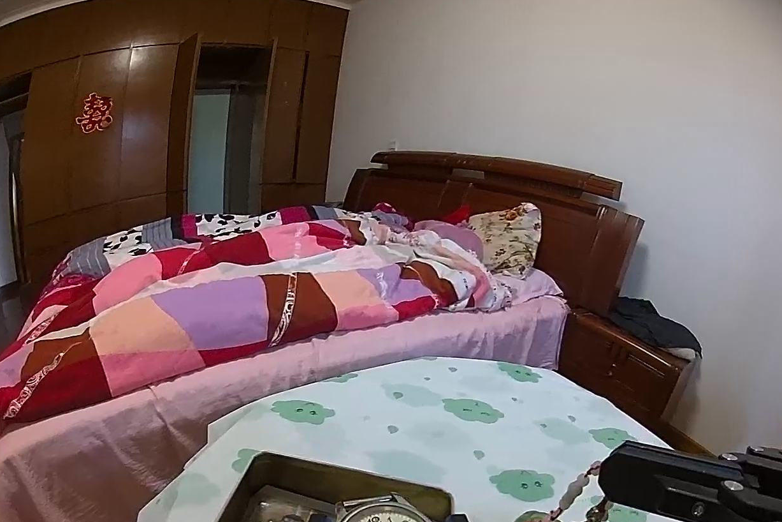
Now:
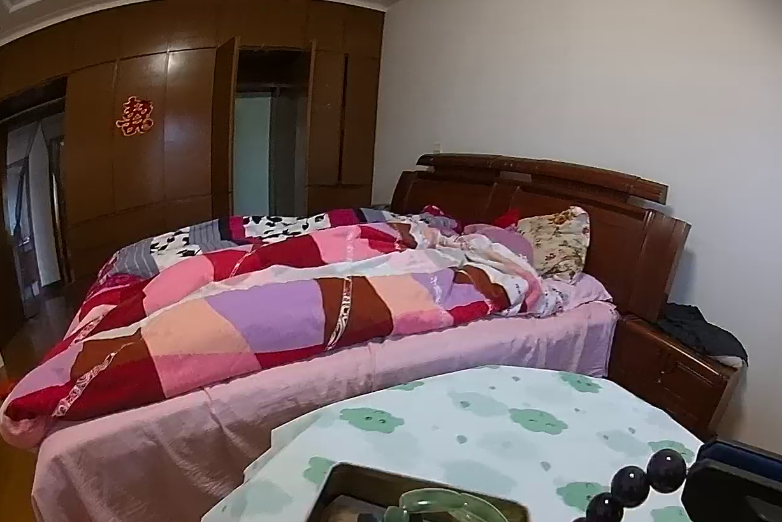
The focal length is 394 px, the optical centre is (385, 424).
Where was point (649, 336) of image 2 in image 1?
[599, 330]
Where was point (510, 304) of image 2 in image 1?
[457, 298]
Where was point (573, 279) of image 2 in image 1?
[523, 274]
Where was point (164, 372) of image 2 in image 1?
[110, 371]
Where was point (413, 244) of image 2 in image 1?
[362, 241]
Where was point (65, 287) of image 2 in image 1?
[22, 288]
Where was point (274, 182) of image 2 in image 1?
[229, 181]
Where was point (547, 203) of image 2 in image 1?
[499, 200]
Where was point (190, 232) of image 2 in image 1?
[143, 231]
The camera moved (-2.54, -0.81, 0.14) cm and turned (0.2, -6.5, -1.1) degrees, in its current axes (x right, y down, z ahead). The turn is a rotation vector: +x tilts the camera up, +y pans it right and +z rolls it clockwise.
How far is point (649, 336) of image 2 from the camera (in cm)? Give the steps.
Same point in image 1: (599, 330)
Lens distortion: too large to triangulate
Estimated depth: about 123.4 cm
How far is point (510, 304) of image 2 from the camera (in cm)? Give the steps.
Same point in image 1: (457, 298)
Lens distortion: too large to triangulate
Estimated depth: about 115.7 cm
